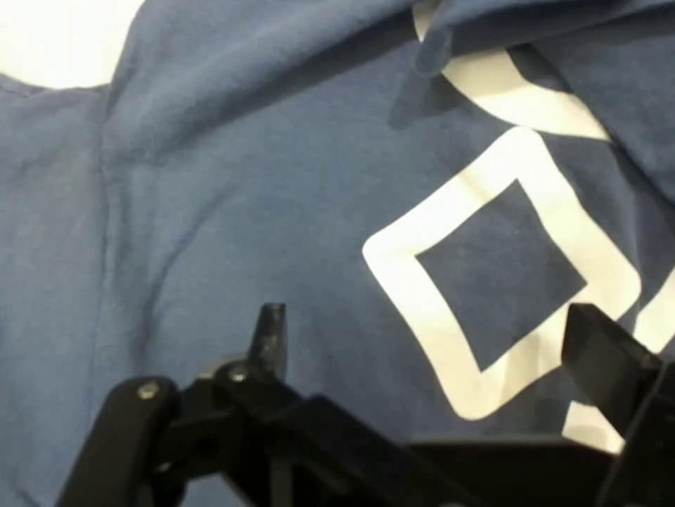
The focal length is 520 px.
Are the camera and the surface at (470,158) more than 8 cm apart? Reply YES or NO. YES
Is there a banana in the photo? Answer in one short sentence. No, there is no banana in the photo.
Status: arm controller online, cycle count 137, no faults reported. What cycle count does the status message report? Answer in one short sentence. The reported cycle count is 137.
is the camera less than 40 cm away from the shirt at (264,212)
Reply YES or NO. YES
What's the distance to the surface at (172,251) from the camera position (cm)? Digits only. 18.5
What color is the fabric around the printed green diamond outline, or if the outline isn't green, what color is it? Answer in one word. White
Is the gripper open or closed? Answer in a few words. It is open.
